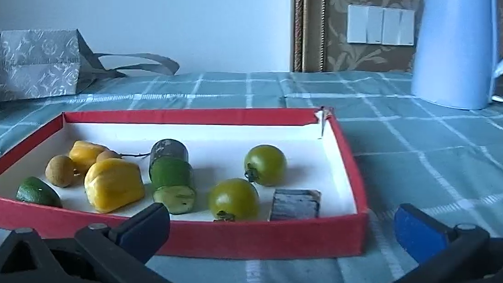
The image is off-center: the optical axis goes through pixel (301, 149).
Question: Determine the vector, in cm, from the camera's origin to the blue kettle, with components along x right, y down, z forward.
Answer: (28.3, -9.1, 49.4)

